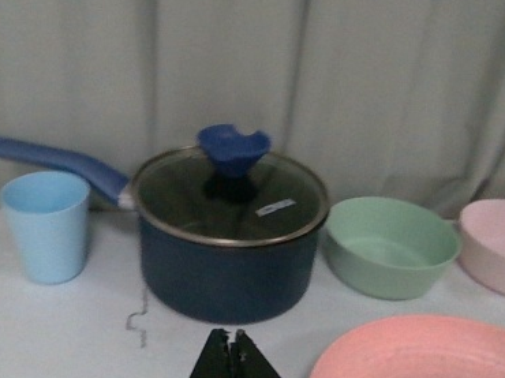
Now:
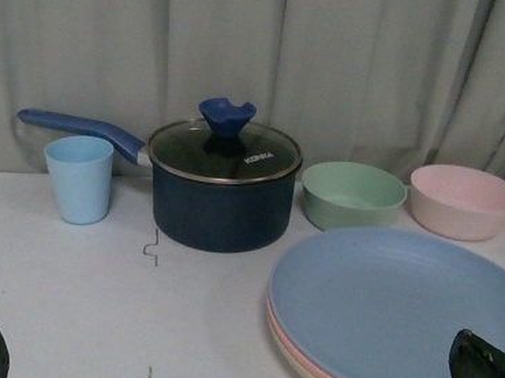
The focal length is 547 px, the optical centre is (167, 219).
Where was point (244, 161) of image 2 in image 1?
[257, 212]
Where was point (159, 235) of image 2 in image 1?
[147, 299]
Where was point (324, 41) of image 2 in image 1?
[356, 51]
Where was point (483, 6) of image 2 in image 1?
out of view
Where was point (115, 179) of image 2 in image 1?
[93, 217]
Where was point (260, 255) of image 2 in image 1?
[277, 329]
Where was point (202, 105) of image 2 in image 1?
[202, 136]
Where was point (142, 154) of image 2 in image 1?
[125, 195]
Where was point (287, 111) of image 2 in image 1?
[307, 136]
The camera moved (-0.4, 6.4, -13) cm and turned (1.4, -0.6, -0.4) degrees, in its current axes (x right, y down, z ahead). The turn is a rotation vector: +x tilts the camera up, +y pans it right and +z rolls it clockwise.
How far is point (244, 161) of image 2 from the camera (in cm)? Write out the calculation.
In image 1: (257, 212)
Lens distortion: small
With the camera's turn undone = (257, 212) rotated by (-1.4, 0.6, 0.4) degrees = (263, 226)
Disparity in y = 226 - 161 = 65 px
Pixels from centre = 226 - 219 = 7 px
Depth = (focal length × move down - pixels from centre × move ahead) / disparity = (547 × 6.4 - 7 × (-13)) / 65 = (3500.8 - (-91)) / 65 = 3591.8 / 65 = 55.3 cm
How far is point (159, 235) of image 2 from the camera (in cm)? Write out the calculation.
In image 1: (147, 299)
Lens distortion: small
With the camera's turn undone = (147, 299) rotated by (-1.4, 0.6, 0.4) degrees = (152, 313)
Disparity in y = 313 - 235 = 78 px
Pixels from centre = 313 - 219 = 94 px
Depth = (focal length × move down - pixels from centre × move ahead) / disparity = (547 × 6.4 - 94 × (-13)) / 78 = (3500.8 - (-1222)) / 78 = 4722.8 / 78 = 60.5 cm
